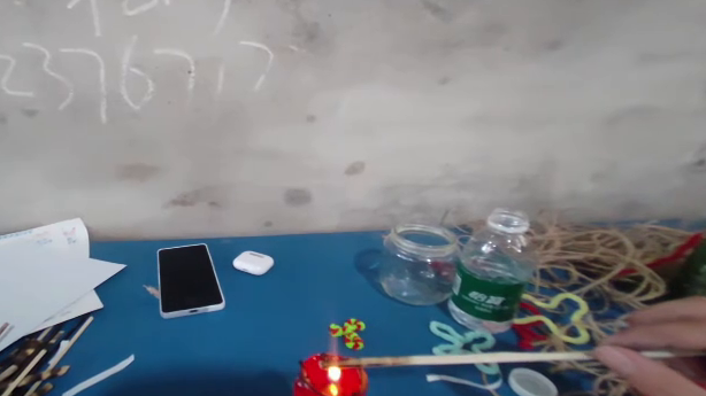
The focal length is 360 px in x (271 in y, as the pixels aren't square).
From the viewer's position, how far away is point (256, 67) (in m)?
0.48

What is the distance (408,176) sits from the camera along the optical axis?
675 mm

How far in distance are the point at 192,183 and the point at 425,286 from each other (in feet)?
1.29

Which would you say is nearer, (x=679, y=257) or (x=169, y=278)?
(x=169, y=278)

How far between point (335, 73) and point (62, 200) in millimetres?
538

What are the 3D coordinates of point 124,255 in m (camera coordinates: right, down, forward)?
(-0.355, 0.128, 0.513)

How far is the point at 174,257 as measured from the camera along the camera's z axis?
1.711ft

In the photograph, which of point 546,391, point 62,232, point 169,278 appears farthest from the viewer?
point 62,232

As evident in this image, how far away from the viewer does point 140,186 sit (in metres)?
0.55

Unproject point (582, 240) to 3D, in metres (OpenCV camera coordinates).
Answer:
(0.309, 0.073, 0.652)

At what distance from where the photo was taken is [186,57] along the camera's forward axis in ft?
1.46

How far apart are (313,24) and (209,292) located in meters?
0.50

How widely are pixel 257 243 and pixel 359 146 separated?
0.27 m

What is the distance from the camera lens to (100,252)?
1.706 ft

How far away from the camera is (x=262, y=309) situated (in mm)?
450

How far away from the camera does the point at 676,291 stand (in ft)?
1.80

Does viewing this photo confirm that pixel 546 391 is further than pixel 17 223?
No

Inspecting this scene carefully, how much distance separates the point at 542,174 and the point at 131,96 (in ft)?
2.34

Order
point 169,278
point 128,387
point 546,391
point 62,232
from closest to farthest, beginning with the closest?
point 128,387 → point 546,391 → point 169,278 → point 62,232

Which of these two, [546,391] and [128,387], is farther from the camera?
[546,391]

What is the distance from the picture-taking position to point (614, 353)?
0.26 meters

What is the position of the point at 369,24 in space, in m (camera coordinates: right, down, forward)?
(0.024, -0.321, 0.499)

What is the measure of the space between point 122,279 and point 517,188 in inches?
27.01
